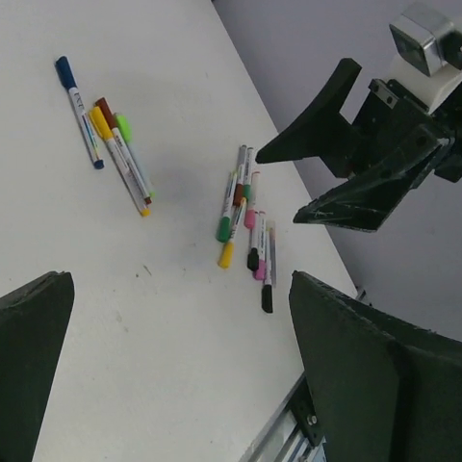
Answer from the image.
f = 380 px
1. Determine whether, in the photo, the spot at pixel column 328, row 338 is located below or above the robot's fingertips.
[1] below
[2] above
[1] below
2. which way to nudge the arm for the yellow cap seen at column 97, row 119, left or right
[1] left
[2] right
[1] left
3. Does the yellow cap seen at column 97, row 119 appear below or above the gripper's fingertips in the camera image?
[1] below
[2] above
[2] above
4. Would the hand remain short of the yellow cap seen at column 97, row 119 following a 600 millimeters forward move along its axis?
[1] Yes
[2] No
[2] No
